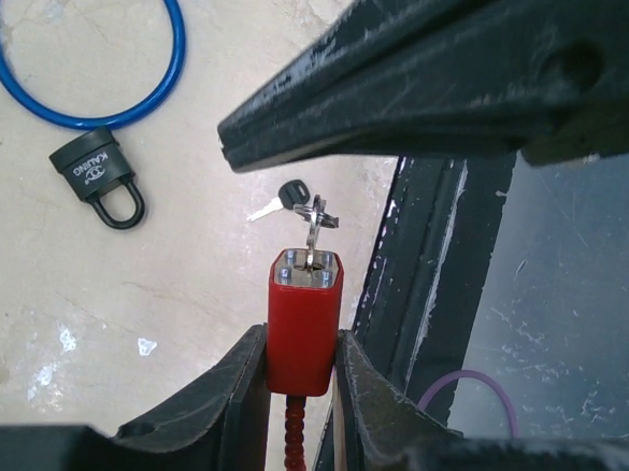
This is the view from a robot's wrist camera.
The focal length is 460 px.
**How wide is the black padlock at (90,163) where the fingers would close on it? Report lengths in inches.**
Just about 2.0 inches.

**Which has the larger depth value, the red lock at (305,285) or the black padlock at (90,163)?**
The black padlock is farther.

**So how long's the black padlock at (90,163)? Report lengths in inches.**
About 3.5 inches.

**Tell me how far into the scene the key at (277,204) sits, measured from the camera. Report lengths in inches.**
It's about 17.4 inches away.

